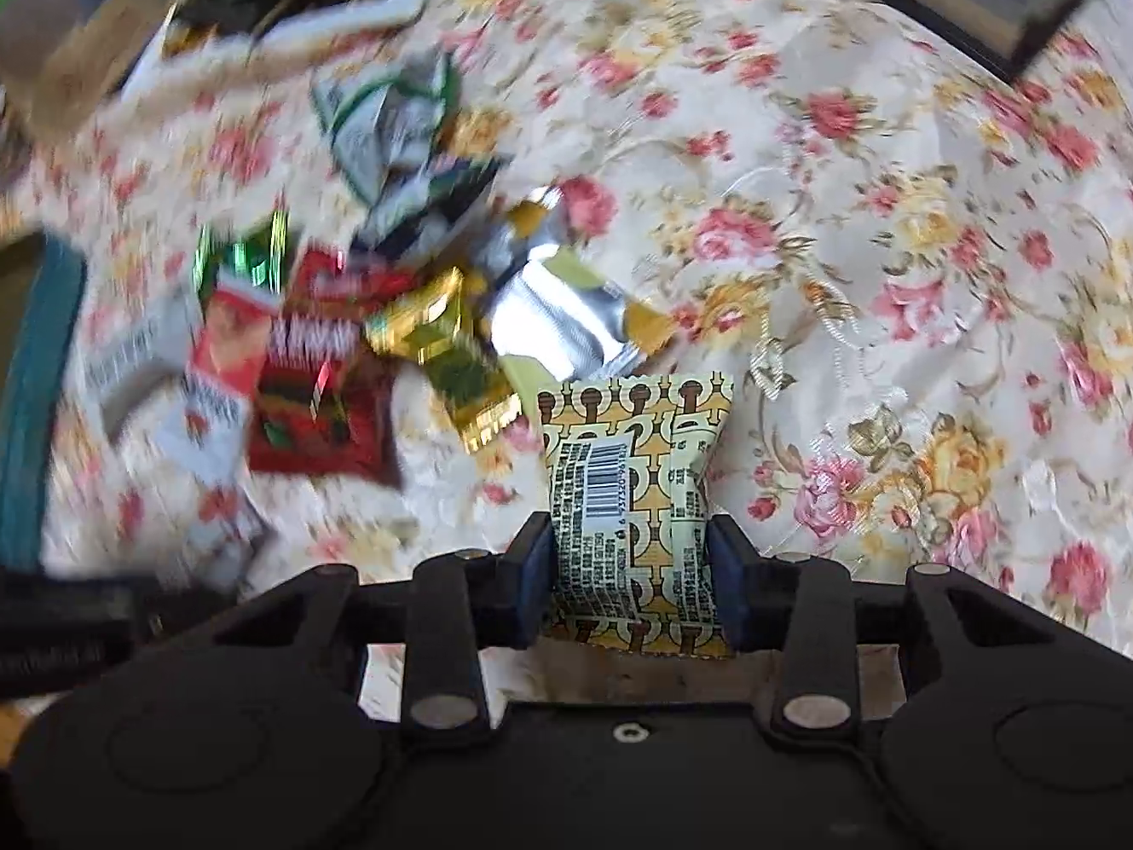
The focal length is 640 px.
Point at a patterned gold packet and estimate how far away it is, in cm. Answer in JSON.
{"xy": [630, 444], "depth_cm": 13.9}
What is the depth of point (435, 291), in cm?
19.0
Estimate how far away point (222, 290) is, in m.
0.215
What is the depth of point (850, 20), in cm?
23.6
